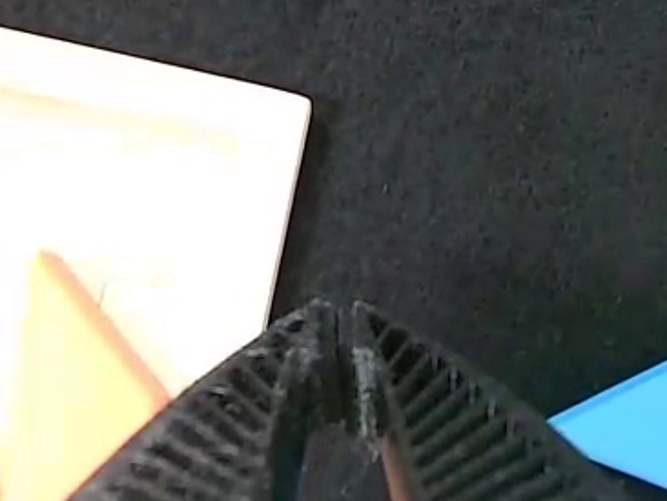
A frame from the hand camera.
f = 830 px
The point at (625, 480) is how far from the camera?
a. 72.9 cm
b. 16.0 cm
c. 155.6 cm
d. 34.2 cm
b
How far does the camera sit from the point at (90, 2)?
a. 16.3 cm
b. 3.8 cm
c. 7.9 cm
a
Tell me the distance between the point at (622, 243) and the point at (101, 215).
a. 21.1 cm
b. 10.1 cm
b
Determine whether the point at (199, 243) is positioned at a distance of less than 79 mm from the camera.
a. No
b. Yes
a
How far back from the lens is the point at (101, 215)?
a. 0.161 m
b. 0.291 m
a
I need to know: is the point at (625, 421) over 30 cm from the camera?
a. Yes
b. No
b
